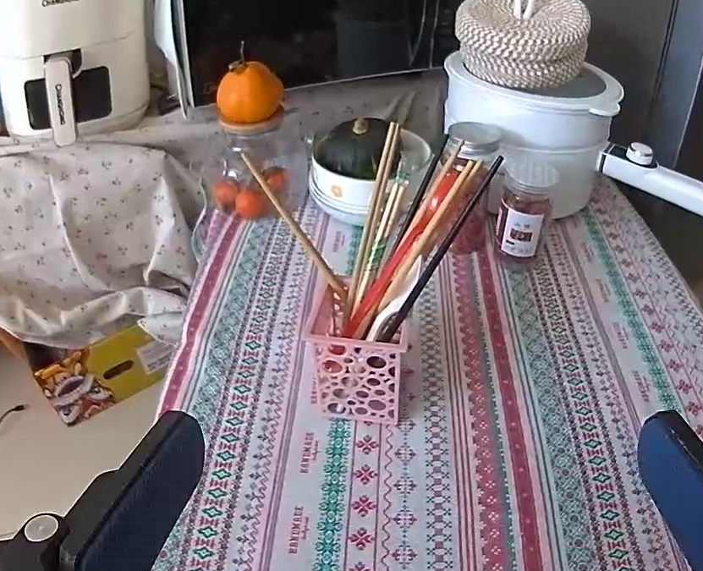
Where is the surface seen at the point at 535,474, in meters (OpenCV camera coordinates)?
(0.148, 0.158, 0.390)

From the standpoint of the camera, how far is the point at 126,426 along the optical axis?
31.64 inches

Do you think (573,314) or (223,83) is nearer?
(573,314)

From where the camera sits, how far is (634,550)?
1.053 feet

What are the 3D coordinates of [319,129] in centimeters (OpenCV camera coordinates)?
(-5.5, -24.8, 80.3)

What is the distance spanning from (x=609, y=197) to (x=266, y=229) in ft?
1.66

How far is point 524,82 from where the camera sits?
1.771 feet

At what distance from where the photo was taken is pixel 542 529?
0.35 m

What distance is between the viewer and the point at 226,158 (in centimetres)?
62.9

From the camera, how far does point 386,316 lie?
40.9cm

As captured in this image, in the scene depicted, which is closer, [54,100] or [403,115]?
[54,100]

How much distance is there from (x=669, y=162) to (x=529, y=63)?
0.35 meters

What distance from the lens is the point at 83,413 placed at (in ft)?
2.61

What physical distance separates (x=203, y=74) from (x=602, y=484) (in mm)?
667

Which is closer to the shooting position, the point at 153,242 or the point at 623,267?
the point at 623,267

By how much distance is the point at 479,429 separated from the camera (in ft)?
1.41

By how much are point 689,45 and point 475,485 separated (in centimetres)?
66.5
